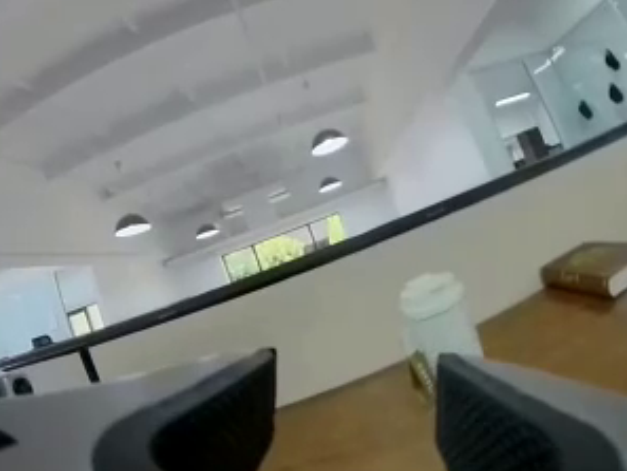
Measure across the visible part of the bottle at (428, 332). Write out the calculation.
Physical span: about 8.3 cm
Edges: (406, 340), (469, 320)
Span in the image = sqrt((469 - 406)^2 + (340 - 320)^2) = 66 px
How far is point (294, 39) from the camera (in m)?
3.81
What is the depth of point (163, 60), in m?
3.19
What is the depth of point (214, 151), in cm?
506.5
